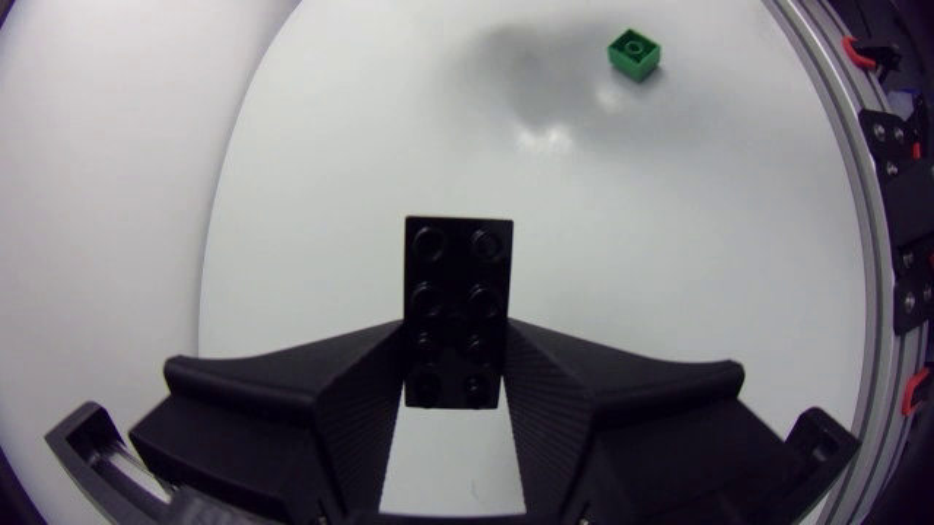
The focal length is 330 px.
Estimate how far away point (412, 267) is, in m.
0.100
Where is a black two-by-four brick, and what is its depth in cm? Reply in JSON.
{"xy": [460, 298], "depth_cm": 9.9}
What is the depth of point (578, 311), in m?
0.197
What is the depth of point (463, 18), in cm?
30.7
